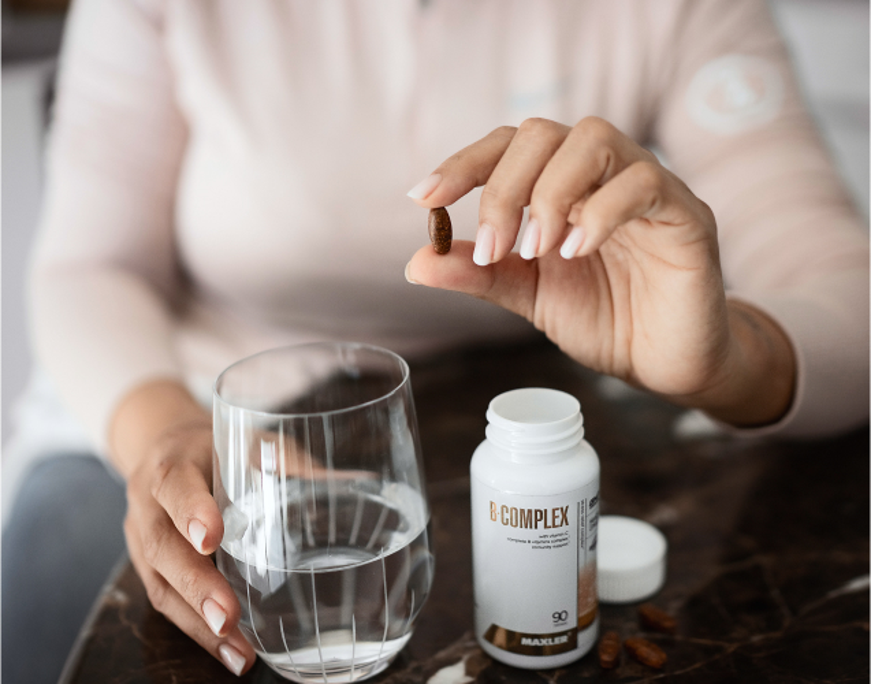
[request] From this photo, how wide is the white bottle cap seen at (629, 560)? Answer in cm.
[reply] 3.6 cm.
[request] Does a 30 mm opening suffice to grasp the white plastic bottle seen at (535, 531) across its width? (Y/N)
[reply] N.
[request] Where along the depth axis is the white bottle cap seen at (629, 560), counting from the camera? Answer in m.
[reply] 0.486 m.
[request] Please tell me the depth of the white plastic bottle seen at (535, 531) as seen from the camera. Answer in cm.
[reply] 42.9 cm.
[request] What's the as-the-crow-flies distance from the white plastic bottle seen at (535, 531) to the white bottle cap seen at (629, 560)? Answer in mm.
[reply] 75 mm.
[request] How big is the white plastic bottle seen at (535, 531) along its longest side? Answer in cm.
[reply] 10.5 cm.
